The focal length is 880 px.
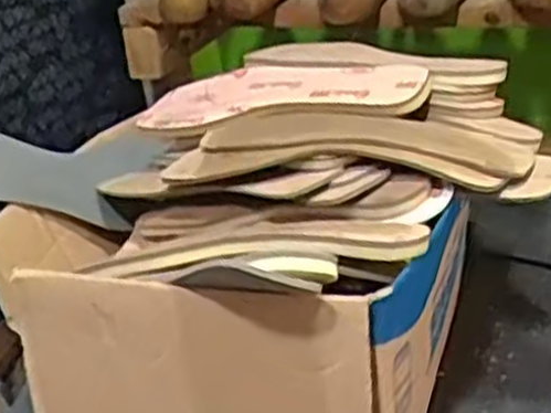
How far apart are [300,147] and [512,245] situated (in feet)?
0.998

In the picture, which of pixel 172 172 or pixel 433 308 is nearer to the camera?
pixel 433 308

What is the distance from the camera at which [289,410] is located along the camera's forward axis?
0.510m

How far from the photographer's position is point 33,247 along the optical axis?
0.691 metres

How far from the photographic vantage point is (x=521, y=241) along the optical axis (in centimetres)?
81.8

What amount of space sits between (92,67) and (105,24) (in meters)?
0.054

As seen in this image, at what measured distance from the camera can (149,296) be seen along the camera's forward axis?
1.699 feet

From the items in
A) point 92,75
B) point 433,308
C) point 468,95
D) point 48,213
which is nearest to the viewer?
point 433,308

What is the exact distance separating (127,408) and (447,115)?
0.972 feet

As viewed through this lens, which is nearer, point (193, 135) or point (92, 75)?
point (193, 135)

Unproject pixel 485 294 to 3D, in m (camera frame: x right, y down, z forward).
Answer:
(0.175, 0.073, 0.743)

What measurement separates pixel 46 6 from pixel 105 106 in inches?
5.44

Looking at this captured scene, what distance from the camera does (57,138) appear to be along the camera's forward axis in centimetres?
96.0

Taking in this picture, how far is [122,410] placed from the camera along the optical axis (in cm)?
54.9

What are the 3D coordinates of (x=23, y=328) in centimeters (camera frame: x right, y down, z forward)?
(-16.4, 7.9, 56.9)

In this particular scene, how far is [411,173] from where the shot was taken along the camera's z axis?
0.567m

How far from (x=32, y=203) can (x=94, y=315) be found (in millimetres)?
184

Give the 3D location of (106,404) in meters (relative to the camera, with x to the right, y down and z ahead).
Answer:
(-0.107, 0.125, 0.552)

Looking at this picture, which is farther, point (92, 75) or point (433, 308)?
point (92, 75)

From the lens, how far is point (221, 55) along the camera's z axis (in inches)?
51.18

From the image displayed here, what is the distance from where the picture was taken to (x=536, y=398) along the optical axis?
2.115 feet

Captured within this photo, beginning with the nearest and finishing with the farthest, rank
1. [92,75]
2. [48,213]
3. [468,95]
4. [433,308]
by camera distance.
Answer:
[433,308] < [468,95] < [48,213] < [92,75]

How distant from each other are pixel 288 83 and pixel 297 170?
12.6 centimetres
